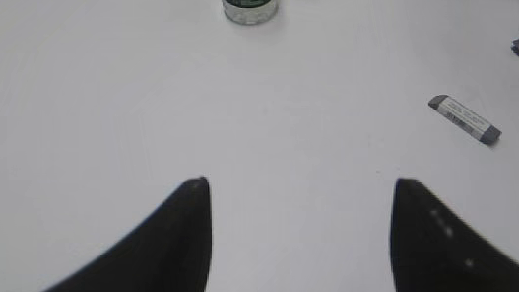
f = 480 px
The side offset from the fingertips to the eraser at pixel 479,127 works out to 6.2 inches right.
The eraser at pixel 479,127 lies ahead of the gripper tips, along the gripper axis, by 10.9 inches.
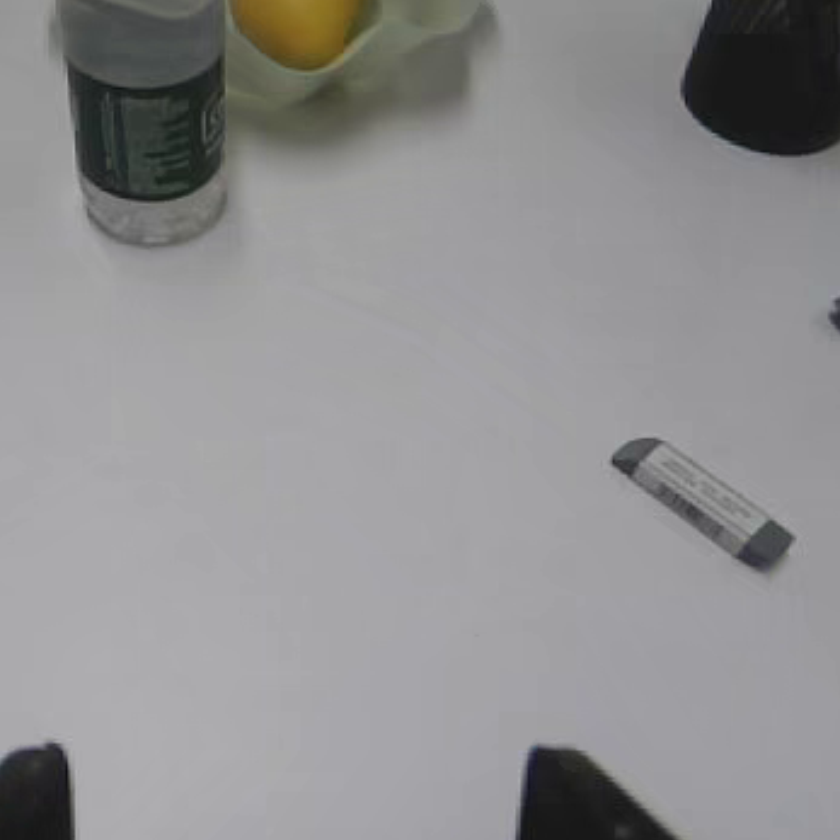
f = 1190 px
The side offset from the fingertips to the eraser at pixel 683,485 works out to 5.5 inches right.
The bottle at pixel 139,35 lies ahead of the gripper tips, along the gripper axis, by 13.2 inches.
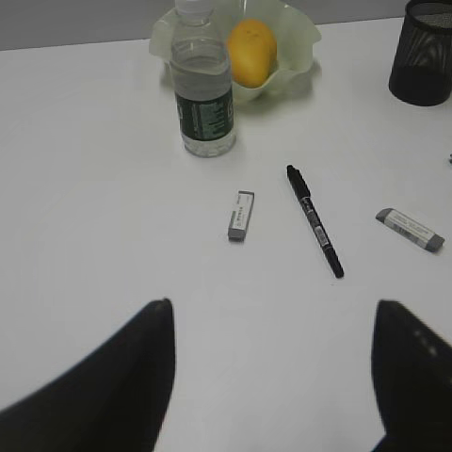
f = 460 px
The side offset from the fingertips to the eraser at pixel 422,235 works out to 5.6 inches right.
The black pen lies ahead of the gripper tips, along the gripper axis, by 13.4 inches.
